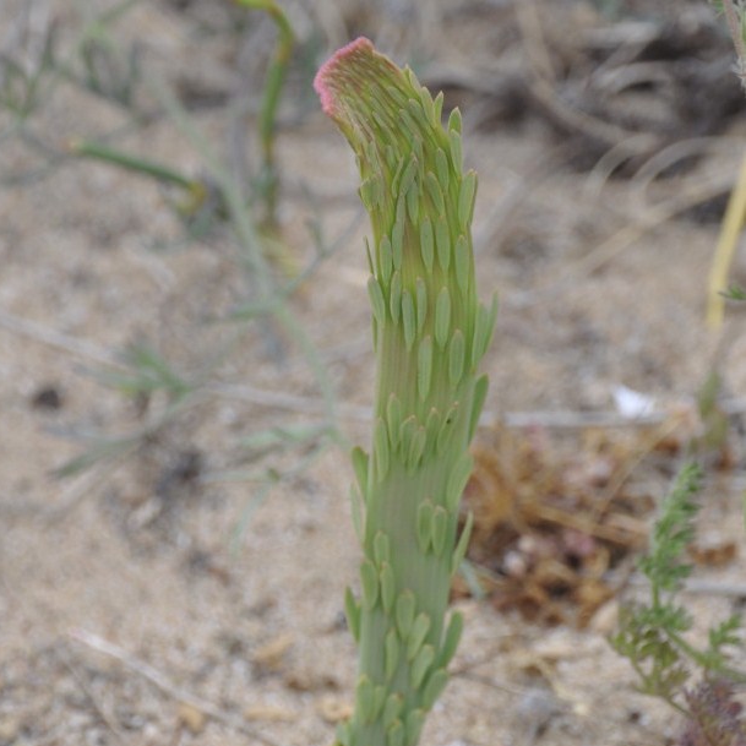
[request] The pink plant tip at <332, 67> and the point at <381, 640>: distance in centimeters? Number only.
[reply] 12.5
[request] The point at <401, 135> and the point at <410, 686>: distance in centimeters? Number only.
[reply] 12.4
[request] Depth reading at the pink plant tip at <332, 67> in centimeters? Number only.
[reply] 34.2
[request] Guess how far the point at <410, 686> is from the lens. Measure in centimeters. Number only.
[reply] 40.7
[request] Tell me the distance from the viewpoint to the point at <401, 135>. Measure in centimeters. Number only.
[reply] 34.6
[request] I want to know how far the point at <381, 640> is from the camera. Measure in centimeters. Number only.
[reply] 40.2
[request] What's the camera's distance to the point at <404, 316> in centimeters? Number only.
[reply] 36.2
